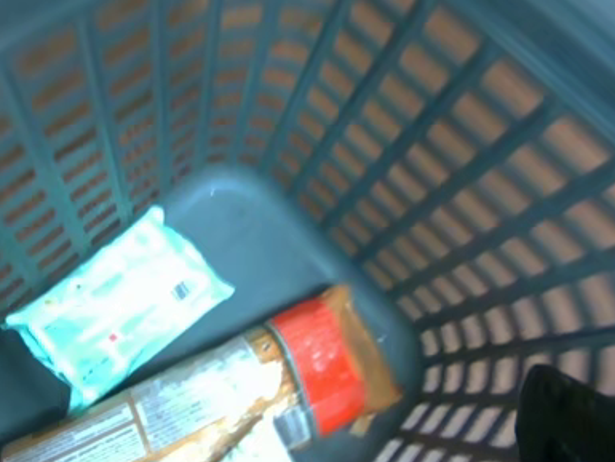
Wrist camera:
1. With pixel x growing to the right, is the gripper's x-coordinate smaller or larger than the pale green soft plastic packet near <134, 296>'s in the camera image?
Larger
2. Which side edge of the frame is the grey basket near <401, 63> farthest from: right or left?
Left
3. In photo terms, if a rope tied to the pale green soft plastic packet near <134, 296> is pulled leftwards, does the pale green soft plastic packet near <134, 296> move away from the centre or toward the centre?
Away from the centre
